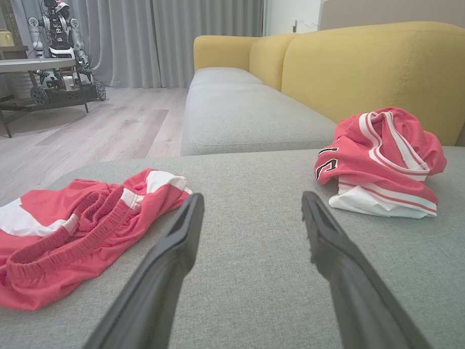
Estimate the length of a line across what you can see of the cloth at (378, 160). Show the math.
Physical size: about 17.5 cm
Edges: (321, 149), (440, 172)
Size in the image = sqrt((440 - 321)^2 + (172 - 149)^2) = 121 px
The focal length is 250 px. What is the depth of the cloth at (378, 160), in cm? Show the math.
Distance = focal length * physical size / size in the image = 250 * 17.5 / 121 = 36.2 cm
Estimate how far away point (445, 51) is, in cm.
65.3
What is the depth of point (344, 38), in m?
0.959
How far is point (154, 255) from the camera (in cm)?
7.4
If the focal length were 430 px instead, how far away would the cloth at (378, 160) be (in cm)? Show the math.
Distance = focal length * physical size / size in the image = 430 * 17.5 / 121 = 62.2 cm
